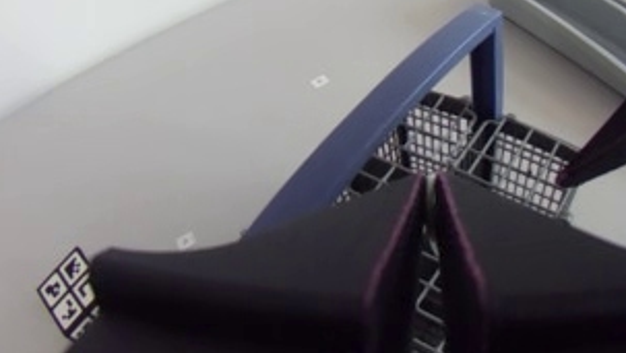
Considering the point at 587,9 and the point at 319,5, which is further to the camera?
the point at 319,5

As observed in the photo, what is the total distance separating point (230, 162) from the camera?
18.98 inches

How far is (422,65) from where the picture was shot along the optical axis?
190 millimetres

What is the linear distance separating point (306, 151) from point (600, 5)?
376 millimetres

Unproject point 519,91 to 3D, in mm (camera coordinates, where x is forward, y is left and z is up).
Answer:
(451, -215, 85)

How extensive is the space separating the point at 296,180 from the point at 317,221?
0.301 ft

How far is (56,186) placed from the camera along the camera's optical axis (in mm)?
515

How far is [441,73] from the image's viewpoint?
19.1 cm

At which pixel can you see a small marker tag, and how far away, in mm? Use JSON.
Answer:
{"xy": [69, 287], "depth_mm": 349}

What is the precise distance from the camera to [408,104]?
18.0 centimetres

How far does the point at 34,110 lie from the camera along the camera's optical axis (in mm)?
627

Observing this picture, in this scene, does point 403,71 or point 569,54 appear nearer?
point 403,71

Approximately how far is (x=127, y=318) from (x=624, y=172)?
1.412ft

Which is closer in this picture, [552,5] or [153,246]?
[153,246]

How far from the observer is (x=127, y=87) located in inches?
23.80

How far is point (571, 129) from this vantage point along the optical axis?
404mm

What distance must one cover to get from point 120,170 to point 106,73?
21.0 cm

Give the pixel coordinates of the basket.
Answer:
(501, 151)

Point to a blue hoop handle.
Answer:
[389,122]

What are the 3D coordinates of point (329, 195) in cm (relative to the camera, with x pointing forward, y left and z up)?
(16.1, -0.5, -0.6)
